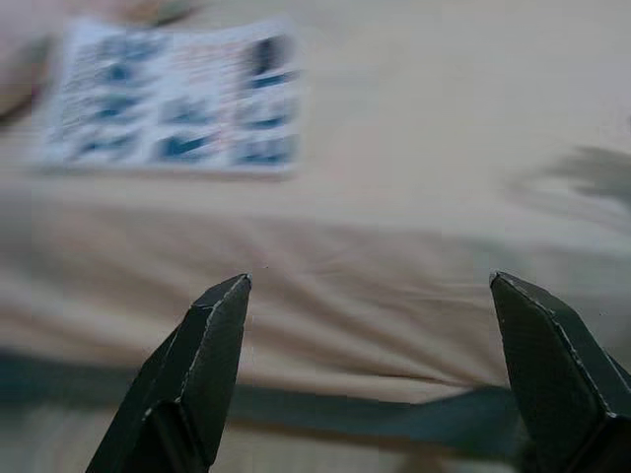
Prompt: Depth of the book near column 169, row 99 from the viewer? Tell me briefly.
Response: The book near column 169, row 99 sits about 316 millimeters away.

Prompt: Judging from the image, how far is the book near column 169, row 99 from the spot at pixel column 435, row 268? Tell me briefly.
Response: It comes to 245 millimeters.

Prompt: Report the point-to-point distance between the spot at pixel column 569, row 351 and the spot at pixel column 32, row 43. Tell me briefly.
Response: Approximately 399 millimeters.

